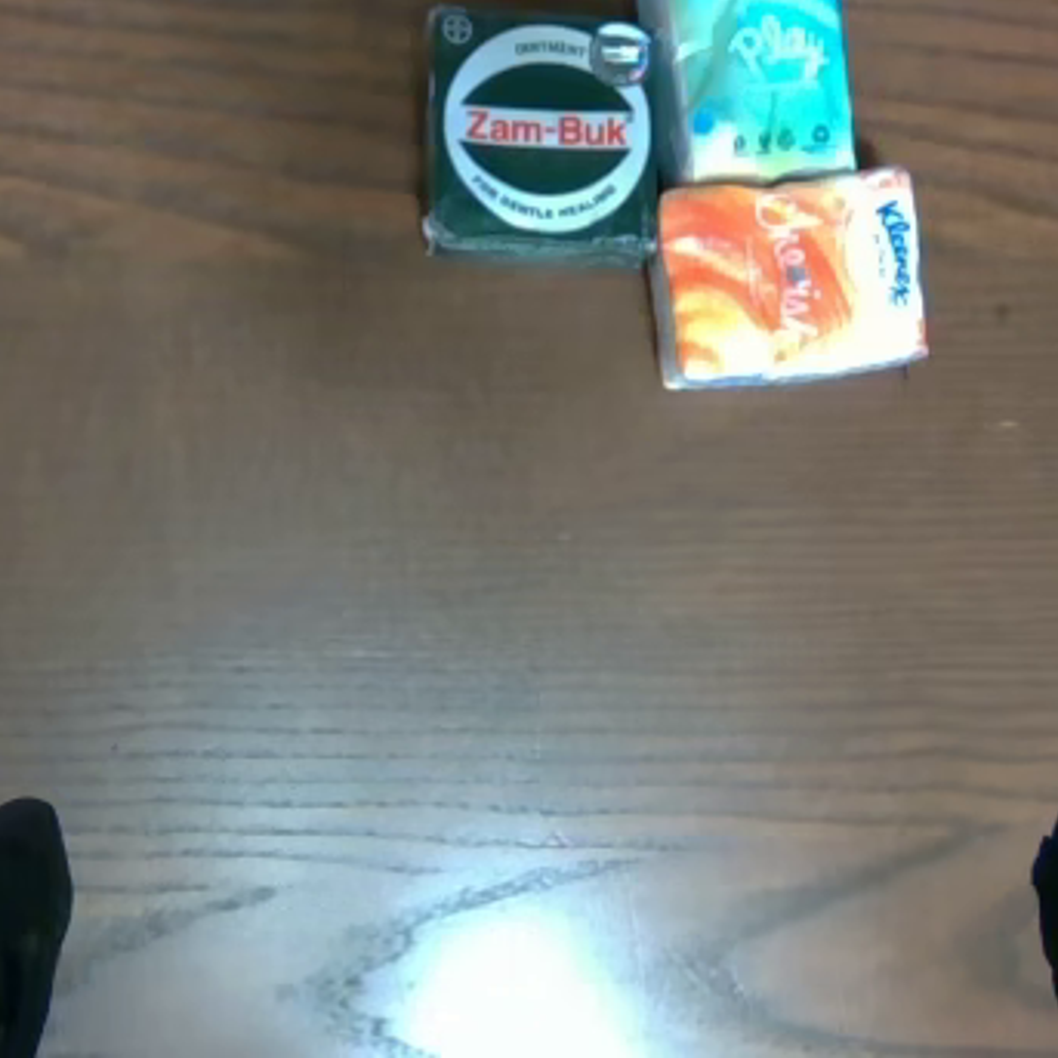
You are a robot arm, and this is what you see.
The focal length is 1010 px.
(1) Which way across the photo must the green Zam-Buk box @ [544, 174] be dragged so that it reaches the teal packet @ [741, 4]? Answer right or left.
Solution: Right
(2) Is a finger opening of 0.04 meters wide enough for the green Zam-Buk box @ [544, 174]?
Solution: No
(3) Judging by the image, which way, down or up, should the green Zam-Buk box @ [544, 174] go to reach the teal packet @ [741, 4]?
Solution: Up
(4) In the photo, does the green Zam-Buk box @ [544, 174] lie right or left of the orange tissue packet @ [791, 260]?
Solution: Left
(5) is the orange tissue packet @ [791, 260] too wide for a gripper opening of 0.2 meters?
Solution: No
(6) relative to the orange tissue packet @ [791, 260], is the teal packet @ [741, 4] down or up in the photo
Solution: Up
